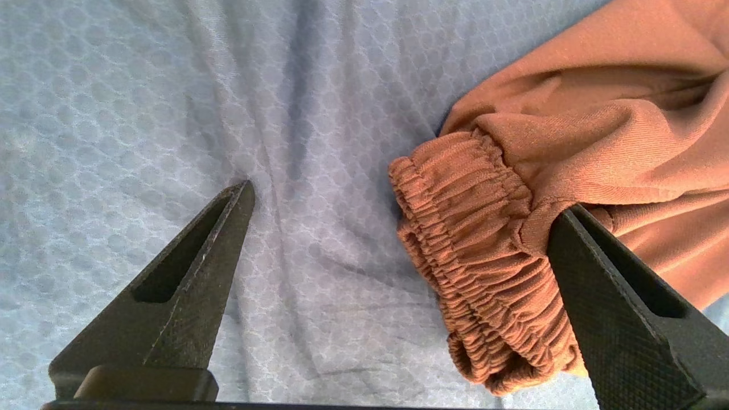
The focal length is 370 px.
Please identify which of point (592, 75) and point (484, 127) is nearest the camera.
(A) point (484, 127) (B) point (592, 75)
(A) point (484, 127)
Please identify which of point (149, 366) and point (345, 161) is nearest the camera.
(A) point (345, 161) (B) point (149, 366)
(B) point (149, 366)
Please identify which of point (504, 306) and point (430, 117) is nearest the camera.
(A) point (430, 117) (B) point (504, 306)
(B) point (504, 306)
